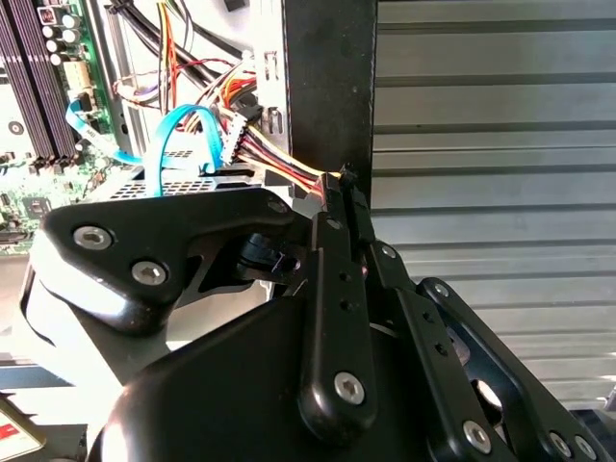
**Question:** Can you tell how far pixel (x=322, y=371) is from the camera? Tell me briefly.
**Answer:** The depth is 6.7 centimeters.

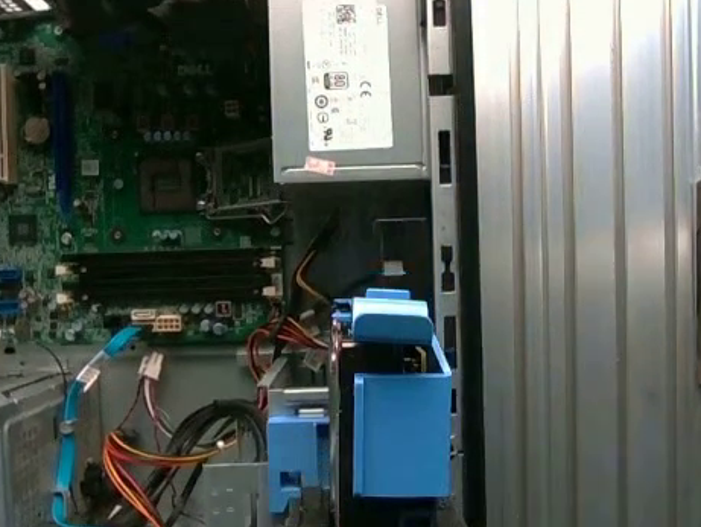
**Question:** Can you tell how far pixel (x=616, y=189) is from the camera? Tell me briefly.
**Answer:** The depth is 47.0 centimeters.

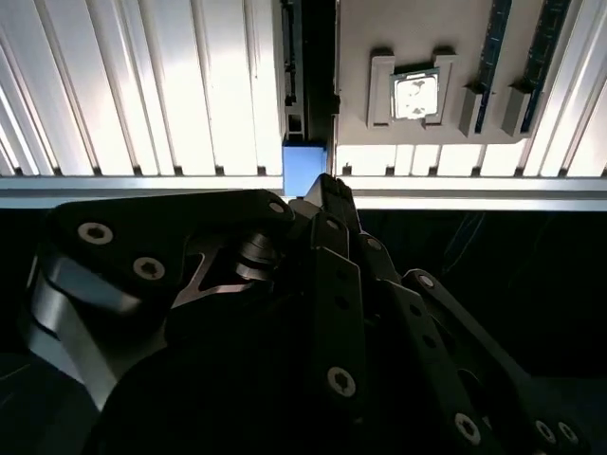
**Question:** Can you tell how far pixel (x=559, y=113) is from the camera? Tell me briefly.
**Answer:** The depth is 31.4 centimeters.

